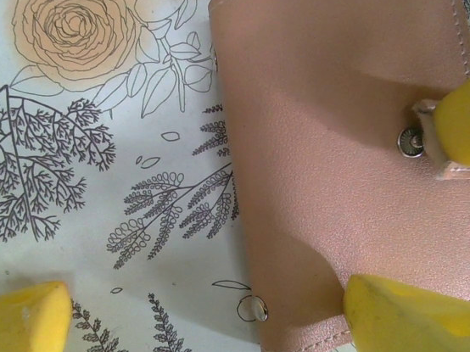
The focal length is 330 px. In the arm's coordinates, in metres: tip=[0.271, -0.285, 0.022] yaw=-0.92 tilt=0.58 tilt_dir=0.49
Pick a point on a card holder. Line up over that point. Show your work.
Card holder: pixel (334, 182)
Going straight down, the gripper lands at: (205, 289)
Offset right in the image ≈ 0.034 m
Offset up in the image ≈ 0.030 m
Image right, in the arm's axes = (cos(yaw), sin(yaw)) = (cos(-0.92), sin(-0.92)) = (0.606, -0.796)
Image up, in the arm's axes = (-sin(yaw), cos(yaw)) = (0.796, 0.606)
Move = offset right × image right + offset up × image up = 0.034 × (0.606, -0.796) + 0.030 × (0.796, 0.606) = (0.044, -0.009) m
New position = tip + move = (0.271, -0.285) + (0.044, -0.009) = (0.315, -0.294) m
Distance to move = √(0.044² + (-0.009)²) = 0.045 m
Lined up before the move (within 0.02 m)? 0.045 ≥ 0.02, so no
